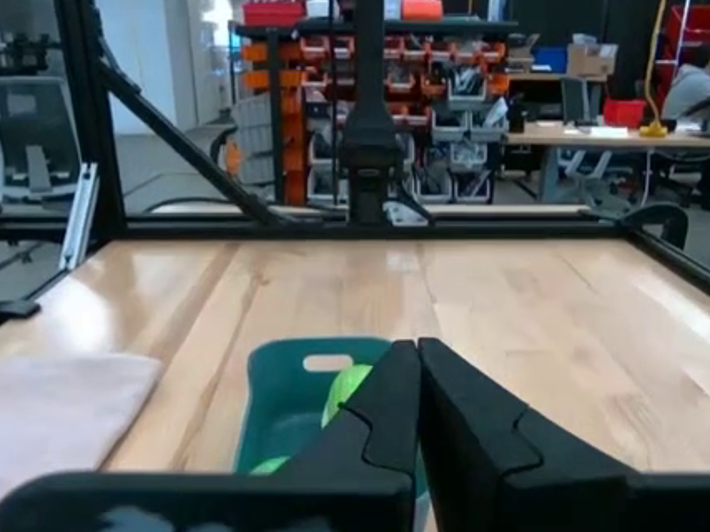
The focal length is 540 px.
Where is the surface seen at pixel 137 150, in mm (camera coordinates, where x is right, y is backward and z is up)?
(-1270, -3148, 674)

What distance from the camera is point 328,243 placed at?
737mm

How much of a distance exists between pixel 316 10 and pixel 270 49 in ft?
0.833

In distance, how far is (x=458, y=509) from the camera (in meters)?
0.074

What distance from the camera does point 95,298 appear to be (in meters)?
0.567

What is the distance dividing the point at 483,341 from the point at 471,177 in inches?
75.17

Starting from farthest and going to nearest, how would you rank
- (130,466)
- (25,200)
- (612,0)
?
1. (612,0)
2. (25,200)
3. (130,466)

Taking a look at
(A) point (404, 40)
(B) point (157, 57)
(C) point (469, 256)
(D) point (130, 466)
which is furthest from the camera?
(B) point (157, 57)

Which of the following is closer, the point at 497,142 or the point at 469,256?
the point at 469,256

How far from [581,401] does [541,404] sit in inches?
1.24

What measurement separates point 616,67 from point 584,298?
394.8cm

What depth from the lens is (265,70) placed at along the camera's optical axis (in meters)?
2.424

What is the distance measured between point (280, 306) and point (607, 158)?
3385 mm

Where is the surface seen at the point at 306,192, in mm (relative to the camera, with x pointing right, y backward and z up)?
(-229, -2579, 353)

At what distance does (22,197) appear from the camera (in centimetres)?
315.0

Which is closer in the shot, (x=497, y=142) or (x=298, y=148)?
(x=497, y=142)

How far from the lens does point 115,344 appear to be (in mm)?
477

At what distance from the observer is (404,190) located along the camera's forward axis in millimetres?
748

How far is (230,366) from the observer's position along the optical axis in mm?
444

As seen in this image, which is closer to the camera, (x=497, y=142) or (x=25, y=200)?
(x=497, y=142)

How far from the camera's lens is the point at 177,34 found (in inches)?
179.04

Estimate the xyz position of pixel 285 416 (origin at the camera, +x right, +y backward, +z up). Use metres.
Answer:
(-0.047, -0.364, -0.102)

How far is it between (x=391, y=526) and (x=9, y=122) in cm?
377.4
